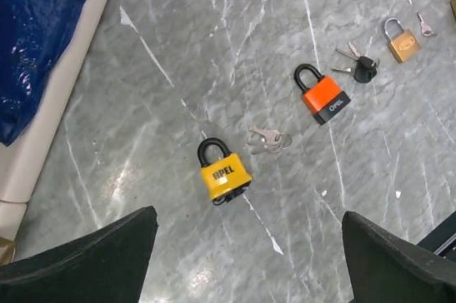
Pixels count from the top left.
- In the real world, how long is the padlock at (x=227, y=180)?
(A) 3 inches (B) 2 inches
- A
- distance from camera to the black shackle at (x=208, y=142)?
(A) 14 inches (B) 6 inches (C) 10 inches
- A
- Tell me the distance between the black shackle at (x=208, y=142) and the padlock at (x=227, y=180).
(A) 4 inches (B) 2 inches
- B
